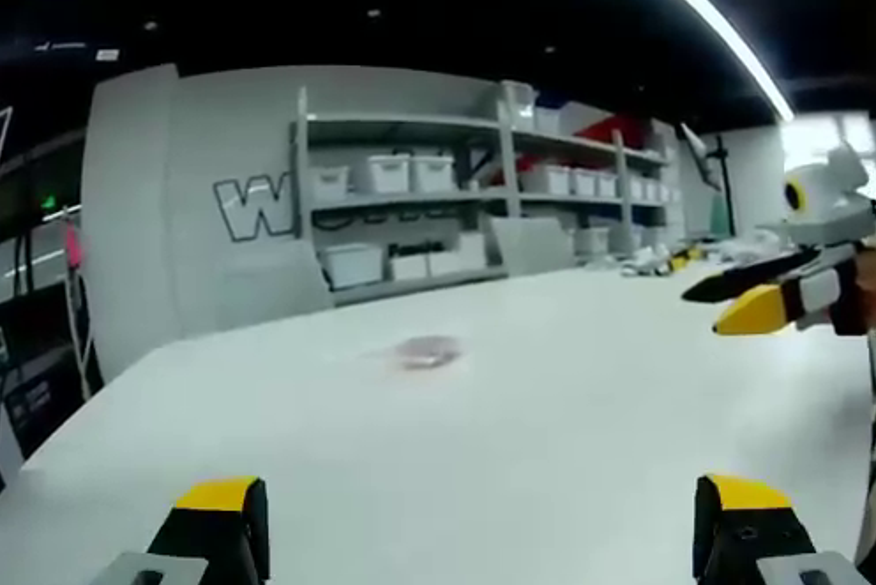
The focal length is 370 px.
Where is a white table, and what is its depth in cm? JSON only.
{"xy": [491, 462], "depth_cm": 21.1}
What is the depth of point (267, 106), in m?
1.74
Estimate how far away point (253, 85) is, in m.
1.64
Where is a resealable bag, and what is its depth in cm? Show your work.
Pixel: (428, 354)
Endpoints: (396, 355), (460, 349)
Size in the image = sqrt((460 - 396)**2 + (355 - 349)**2) = 64 px
True size ~ 8.0 cm
Depth = focal length * true size / size in the image = 370 * 8.0 / 64 = 46.2 cm
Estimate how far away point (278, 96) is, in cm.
176.9
